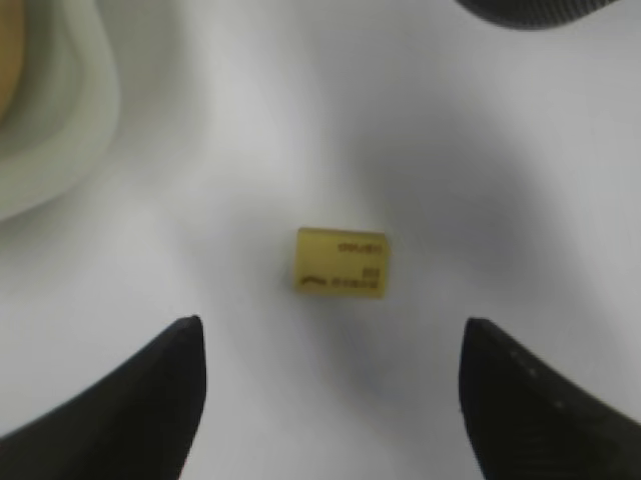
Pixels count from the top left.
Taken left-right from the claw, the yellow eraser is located 0.4 centimetres to the right.
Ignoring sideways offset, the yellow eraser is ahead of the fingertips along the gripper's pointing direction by 5.3 centimetres.
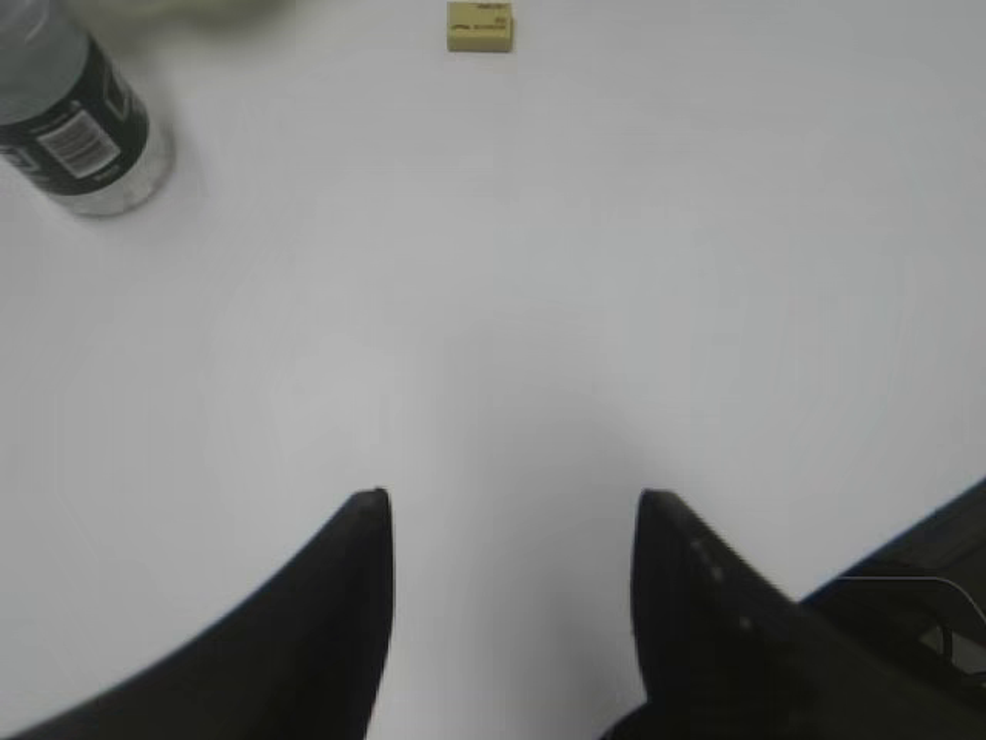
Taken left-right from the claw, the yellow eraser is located 1.0 centimetres to the left.
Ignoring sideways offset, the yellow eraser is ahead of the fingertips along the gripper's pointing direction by 30.1 centimetres.
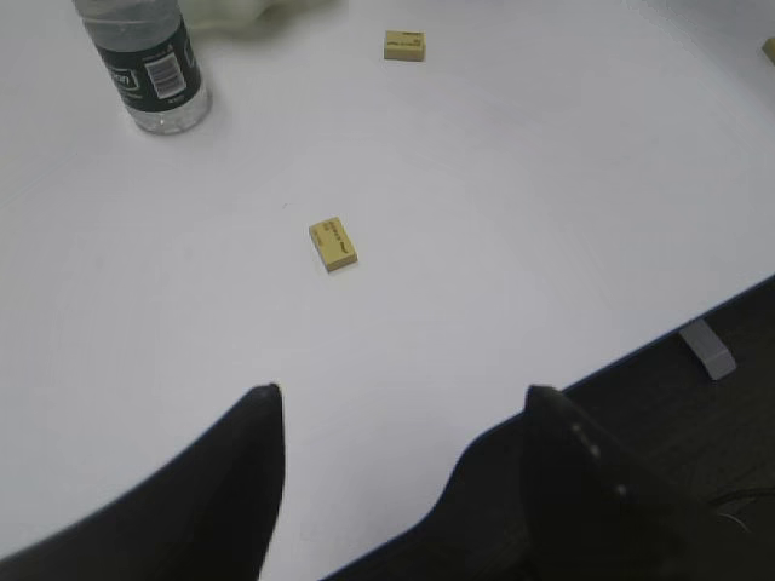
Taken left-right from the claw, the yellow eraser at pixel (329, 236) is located 4.1 centimetres to the left.
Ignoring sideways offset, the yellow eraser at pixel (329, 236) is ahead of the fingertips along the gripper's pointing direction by 26.6 centimetres.
